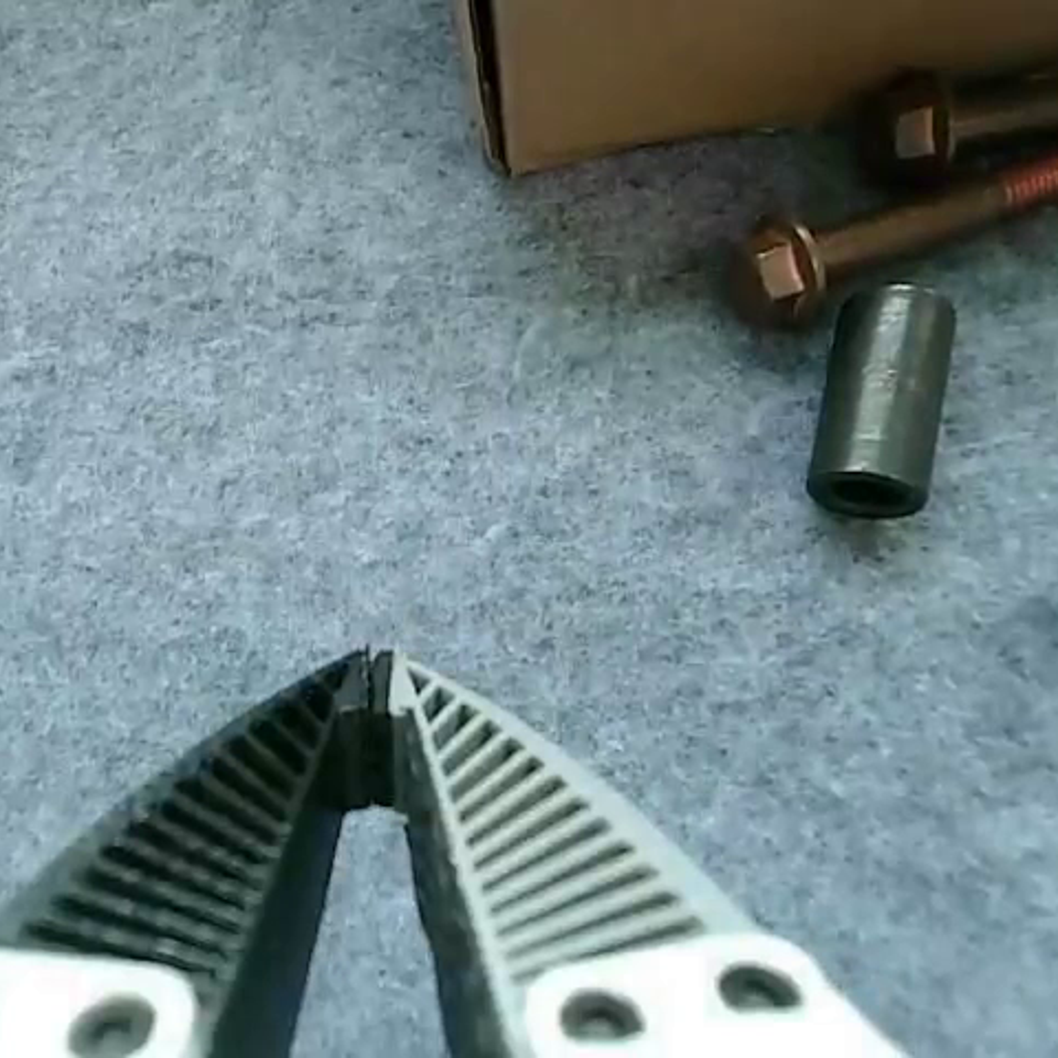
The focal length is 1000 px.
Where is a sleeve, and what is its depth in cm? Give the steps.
Location: (878, 400)
Edges: (862, 515), (902, 283)
Size in the image = sqrt((902 - 862)**2 + (515 - 283)**2) = 235 px
Real size ~ 3.6 cm
Depth = focal length * real size / size in the image = 1000 * 3.6 / 235 = 15.3 cm
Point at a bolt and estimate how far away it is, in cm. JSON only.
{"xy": [951, 210], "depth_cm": 16.2}
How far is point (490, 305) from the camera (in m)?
0.177
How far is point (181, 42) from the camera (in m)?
0.207
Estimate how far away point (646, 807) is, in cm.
14.6
